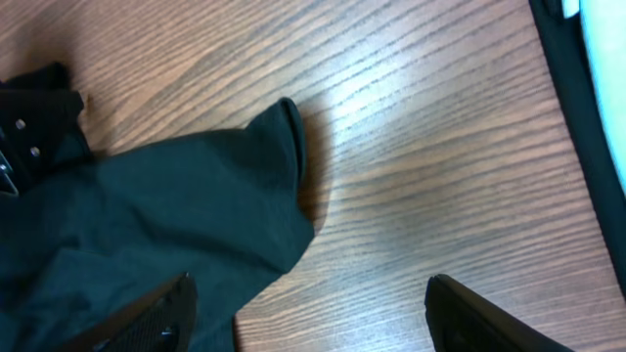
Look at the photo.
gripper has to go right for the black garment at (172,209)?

No.

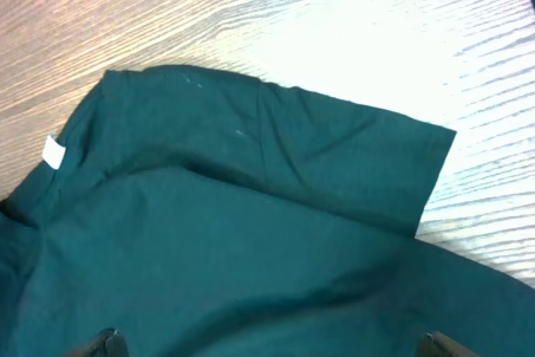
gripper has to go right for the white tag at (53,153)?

No.

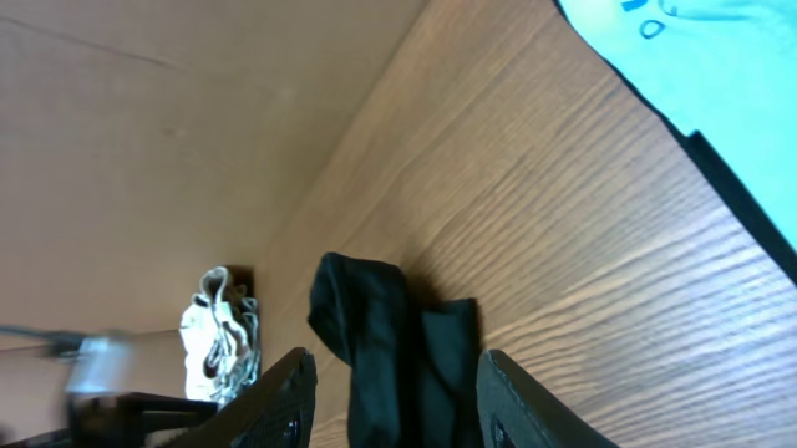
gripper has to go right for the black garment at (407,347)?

Yes.

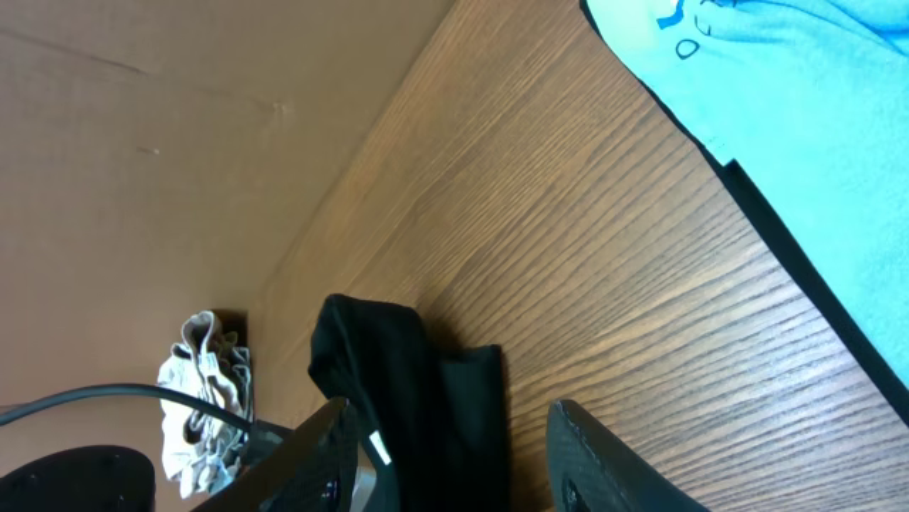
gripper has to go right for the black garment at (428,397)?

No.

